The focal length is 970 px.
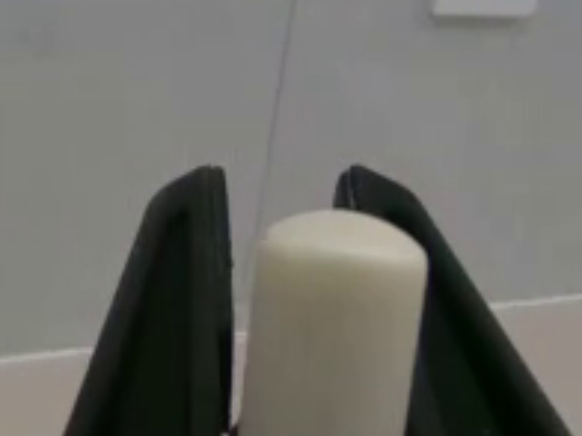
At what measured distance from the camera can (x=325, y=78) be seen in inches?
26.60

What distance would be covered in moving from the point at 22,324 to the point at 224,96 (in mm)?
218

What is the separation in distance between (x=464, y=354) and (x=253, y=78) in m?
0.573

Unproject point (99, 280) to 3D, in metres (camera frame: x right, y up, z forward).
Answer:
(-0.140, -0.045, 0.682)

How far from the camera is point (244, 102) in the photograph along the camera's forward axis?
2.164ft

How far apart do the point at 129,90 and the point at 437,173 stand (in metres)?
0.258

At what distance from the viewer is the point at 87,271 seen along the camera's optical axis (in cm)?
67.8

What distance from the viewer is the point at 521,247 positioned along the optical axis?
83.2 centimetres

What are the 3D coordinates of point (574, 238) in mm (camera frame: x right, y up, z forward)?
(239, -19, 851)

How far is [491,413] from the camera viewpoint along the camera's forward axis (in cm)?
8.7

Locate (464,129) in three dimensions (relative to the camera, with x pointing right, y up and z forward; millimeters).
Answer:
(127, 66, 745)

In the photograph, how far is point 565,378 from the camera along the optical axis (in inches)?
30.90

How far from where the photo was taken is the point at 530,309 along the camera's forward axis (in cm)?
86.1

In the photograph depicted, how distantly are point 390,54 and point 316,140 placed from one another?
3.09 inches

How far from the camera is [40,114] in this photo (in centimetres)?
60.7

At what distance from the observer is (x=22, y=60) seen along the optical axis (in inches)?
23.06
